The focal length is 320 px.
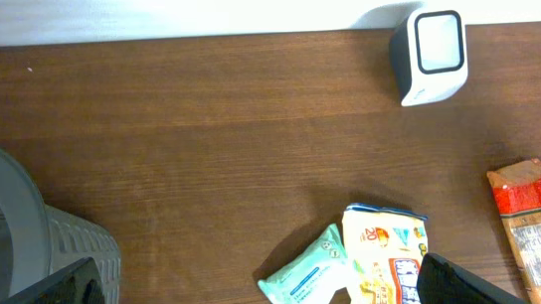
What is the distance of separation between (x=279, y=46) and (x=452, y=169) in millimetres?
334

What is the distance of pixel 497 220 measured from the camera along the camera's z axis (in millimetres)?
493

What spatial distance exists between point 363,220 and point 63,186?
0.411m

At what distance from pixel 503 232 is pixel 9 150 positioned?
0.733m

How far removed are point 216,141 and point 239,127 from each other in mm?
40

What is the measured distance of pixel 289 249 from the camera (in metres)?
0.448

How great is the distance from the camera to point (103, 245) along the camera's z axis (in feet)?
1.168

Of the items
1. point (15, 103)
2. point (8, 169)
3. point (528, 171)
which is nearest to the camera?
point (8, 169)

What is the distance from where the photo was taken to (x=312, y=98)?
510 mm

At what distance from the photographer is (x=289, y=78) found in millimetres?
515

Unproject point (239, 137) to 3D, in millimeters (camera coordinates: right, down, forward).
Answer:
(-47, -21, 482)

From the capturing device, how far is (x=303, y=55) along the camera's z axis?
0.528m

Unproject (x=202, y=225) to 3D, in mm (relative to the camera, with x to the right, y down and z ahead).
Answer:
(-95, 102, 445)

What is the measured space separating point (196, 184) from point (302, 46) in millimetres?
280

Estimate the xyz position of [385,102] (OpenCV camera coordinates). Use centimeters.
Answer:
(18.3, -7.8, 52.2)

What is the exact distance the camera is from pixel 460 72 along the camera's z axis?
47.4cm

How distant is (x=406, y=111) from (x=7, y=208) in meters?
0.512

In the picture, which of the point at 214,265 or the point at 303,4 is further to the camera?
the point at 303,4

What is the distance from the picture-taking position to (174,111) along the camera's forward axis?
0.481 meters

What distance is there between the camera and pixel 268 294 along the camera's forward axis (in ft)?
1.379

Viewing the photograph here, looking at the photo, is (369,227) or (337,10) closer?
(369,227)

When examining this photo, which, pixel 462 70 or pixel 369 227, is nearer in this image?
pixel 369 227

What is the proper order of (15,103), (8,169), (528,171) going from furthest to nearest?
(528,171)
(15,103)
(8,169)
